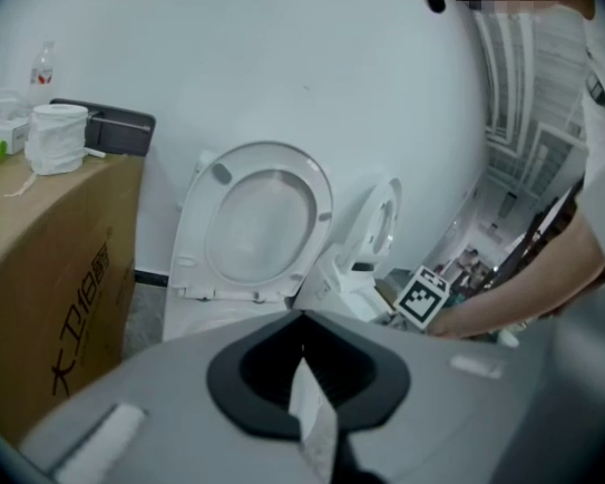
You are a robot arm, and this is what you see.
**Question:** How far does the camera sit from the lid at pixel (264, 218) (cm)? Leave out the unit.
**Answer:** 37.3

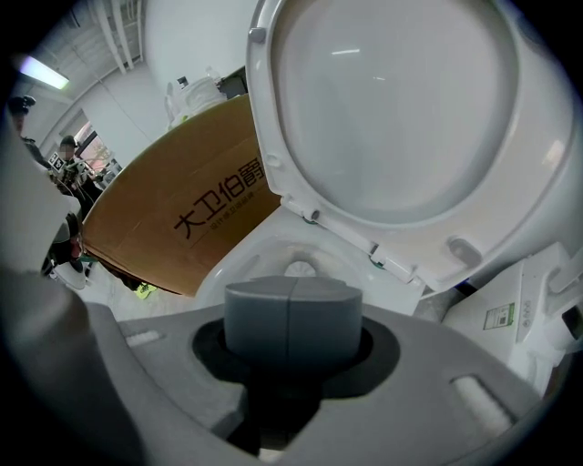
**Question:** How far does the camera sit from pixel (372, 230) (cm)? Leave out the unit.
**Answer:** 19.0

